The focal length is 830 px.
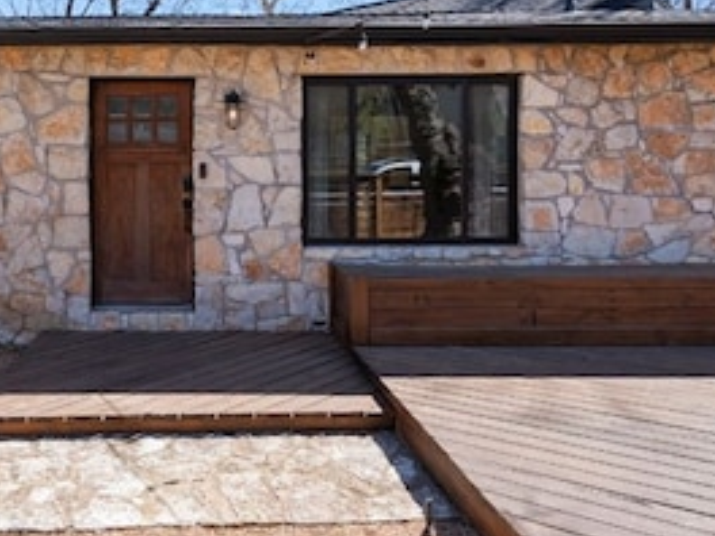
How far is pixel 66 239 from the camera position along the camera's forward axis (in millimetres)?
6065

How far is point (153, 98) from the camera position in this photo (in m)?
6.23

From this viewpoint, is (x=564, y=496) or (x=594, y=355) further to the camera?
(x=594, y=355)

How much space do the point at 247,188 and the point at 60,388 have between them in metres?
2.19

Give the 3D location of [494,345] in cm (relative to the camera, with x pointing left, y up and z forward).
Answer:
(-85, -49, 592)

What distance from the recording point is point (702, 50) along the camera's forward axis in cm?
682

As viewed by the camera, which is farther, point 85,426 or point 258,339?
point 258,339

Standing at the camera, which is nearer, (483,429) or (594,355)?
(483,429)

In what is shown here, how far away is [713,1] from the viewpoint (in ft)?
62.0

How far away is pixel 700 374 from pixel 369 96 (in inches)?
114

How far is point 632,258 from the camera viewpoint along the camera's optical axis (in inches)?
272

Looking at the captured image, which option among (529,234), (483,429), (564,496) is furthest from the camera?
(529,234)

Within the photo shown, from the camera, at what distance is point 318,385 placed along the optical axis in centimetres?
509

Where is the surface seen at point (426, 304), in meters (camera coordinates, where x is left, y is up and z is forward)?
(-0.42, -0.23, 5.81)

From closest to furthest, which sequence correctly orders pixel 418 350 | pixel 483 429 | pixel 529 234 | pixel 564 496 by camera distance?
1. pixel 564 496
2. pixel 483 429
3. pixel 418 350
4. pixel 529 234

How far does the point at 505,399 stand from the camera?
15.7ft

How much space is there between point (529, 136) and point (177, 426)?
363 cm

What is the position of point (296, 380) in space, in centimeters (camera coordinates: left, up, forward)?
(40, -67, 517)

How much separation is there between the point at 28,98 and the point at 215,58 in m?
1.47

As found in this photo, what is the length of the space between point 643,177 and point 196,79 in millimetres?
3490

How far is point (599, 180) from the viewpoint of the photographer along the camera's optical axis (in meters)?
6.80

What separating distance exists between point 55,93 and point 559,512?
4481mm

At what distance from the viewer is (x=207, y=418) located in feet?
14.9
